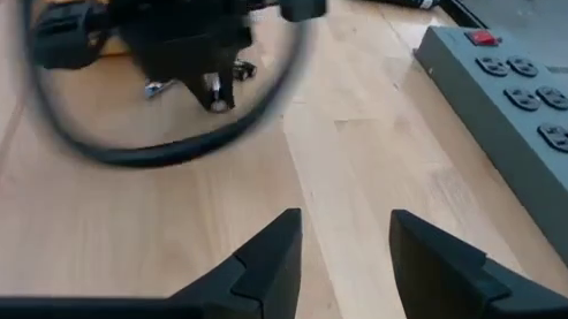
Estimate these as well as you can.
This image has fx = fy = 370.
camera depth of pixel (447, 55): 37 cm
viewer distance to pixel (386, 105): 35 cm
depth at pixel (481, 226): 27 cm
